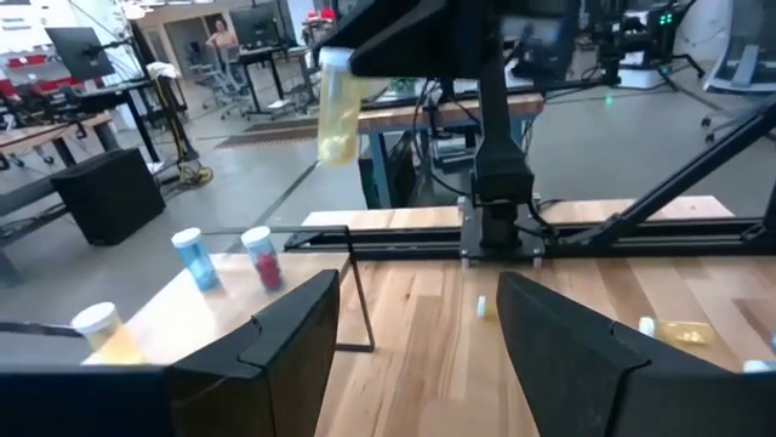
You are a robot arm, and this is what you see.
**Question:** If you number the objects in this photo along a horizontal line so that the yellow bottle at (341, 85) gets a larger number than the white cap at (98, 316), do you start counting from the left or right?
**Answer:** Left.

**Question:** If the white cap at (98, 316) and the yellow bottle at (341, 85) exchange spots in this image, where does the yellow bottle at (341, 85) sit relative to the white cap at (98, 316), left or right?
**Answer:** Left.

**Question:** If you set aside whichever of the white cap at (98, 316) and the yellow bottle at (341, 85) is farther from the camera, is the white cap at (98, 316) what remains?
**Answer:** No.

**Question:** If a second camera were placed far out along the first camera's view direction, facing back at it, which object would it see as more distant, the white cap at (98, 316) or the yellow bottle at (341, 85)?
**Answer:** The yellow bottle.

**Question:** Rotate this image 180 degrees: would the white cap at (98, 316) then appear lower than the yellow bottle at (341, 85)?
**Answer:** No.

